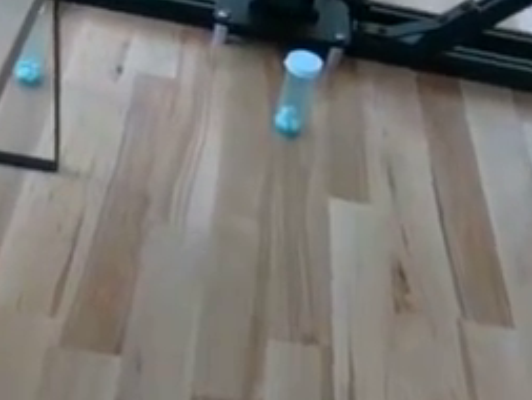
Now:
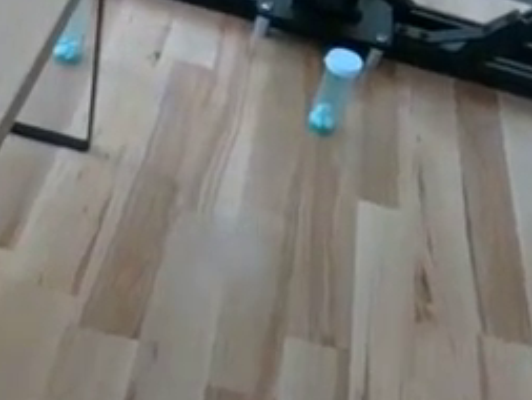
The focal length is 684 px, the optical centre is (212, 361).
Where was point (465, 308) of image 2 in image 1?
[444, 296]
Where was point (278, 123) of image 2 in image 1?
[244, 128]
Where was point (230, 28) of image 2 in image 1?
[189, 38]
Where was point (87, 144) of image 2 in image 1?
[55, 164]
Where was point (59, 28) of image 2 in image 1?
[15, 54]
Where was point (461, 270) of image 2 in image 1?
[437, 259]
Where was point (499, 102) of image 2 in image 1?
[461, 90]
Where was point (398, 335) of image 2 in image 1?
[379, 329]
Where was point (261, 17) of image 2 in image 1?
[219, 25]
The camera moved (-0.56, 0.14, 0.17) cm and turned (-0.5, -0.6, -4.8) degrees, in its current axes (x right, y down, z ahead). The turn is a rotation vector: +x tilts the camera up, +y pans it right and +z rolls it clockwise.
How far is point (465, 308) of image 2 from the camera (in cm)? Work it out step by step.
Same point in image 1: (444, 296)
Lens distortion: small
With the camera's turn undone = (444, 296) rotated by (0.5, 0.6, 4.8) degrees = (457, 310)
Shift in x = 457 - 465 = -8 px, too small to triangulate
Depth by eye ≈ 47.8 cm
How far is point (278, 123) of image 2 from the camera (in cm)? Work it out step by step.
Same point in image 1: (244, 128)
Lens distortion: small
With the camera's turn undone = (244, 128) rotated by (0.5, 0.6, 4.8) degrees = (271, 125)
Shift in x = 271 - 278 = -7 px, too small to triangulate
Depth by eye ≈ 55.1 cm
